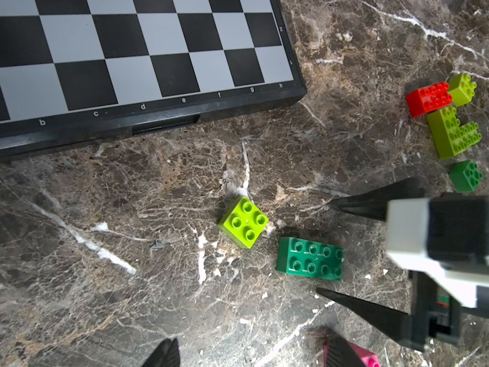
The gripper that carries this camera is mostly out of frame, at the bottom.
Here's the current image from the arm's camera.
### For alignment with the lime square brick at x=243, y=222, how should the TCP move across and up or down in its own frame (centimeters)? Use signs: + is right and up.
[-0.4, -2.9]

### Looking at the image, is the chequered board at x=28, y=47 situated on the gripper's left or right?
left

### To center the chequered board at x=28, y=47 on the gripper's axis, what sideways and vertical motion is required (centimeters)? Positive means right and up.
[-14.3, 9.5]

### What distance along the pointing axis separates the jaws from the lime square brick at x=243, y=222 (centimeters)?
13.1

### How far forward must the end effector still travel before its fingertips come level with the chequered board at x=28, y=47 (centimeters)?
13.1

